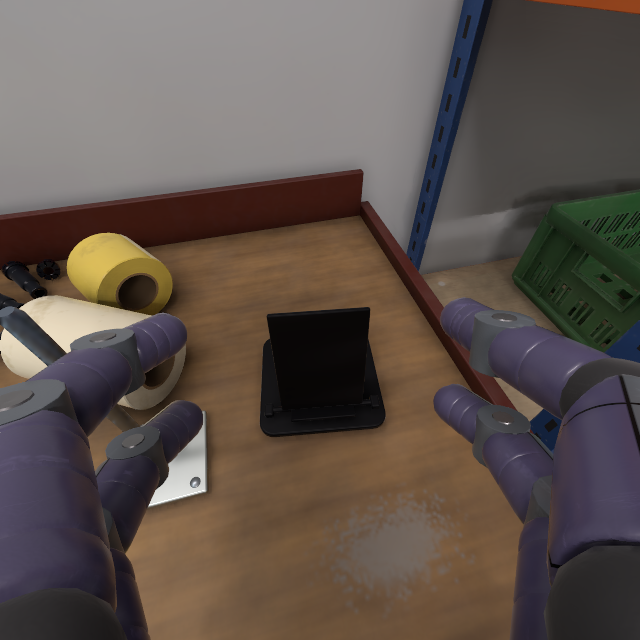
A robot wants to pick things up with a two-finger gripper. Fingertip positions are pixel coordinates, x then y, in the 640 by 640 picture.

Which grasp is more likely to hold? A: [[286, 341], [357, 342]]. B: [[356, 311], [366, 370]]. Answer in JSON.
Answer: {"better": "B", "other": "too_narrow"}

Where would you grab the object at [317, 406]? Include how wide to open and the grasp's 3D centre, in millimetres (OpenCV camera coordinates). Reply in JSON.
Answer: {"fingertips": [[261, 345], [374, 329]], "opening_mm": 87, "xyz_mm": [-1, 13, 246]}

